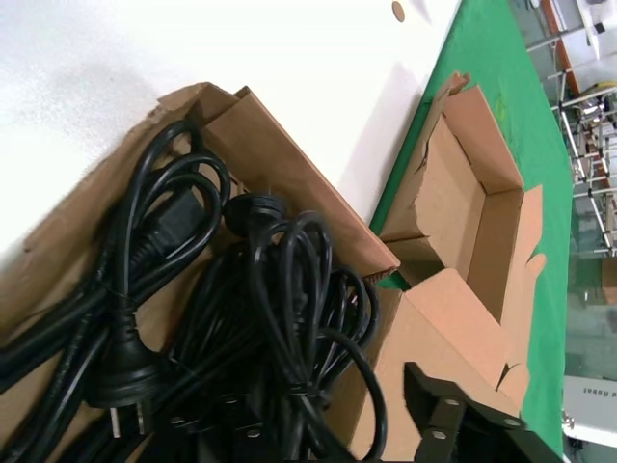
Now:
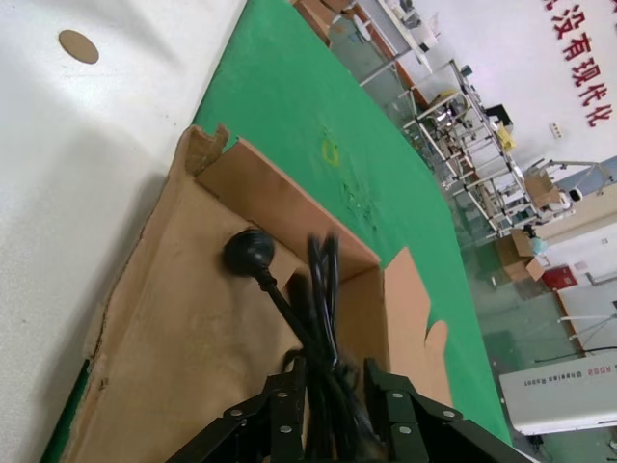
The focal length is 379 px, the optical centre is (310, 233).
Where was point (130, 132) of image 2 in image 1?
[411, 66]
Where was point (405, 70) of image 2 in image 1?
[566, 50]
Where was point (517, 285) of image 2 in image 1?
[611, 312]
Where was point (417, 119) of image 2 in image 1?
[562, 106]
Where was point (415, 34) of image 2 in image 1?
[594, 11]
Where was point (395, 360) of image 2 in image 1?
[518, 243]
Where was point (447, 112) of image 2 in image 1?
[599, 106]
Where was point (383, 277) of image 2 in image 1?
[523, 195]
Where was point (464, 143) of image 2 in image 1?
[606, 144]
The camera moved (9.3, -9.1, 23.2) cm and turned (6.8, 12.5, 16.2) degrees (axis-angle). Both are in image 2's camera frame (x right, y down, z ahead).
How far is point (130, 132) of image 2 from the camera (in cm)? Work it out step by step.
In image 1: (411, 66)
Lens distortion: small
Corrected for the turn = (411, 66) rotated by (-6.8, -12.5, -16.2) degrees = (284, 111)
Parallax in x = 284 - 130 = 154 px
Pixels from centre = 284 - 310 = -26 px
Depth = (focal length * move right - pixels from centre * move ahead) / parallax = (379 * 9.3 - (-26) * 23.2) / 154 = (3524.7 - (-603.2)) / 154 = 4127.9 / 154 = 26.8 cm
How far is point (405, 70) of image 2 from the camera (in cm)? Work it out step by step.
In image 1: (566, 50)
Lens distortion: small
Corrected for the turn = (566, 50) rotated by (-6.8, -12.5, -16.2) degrees = (407, 73)
Parallax in y = 73 - 70 = 3 px, too small to triangulate
Depth by eye ≈ 472.7 cm
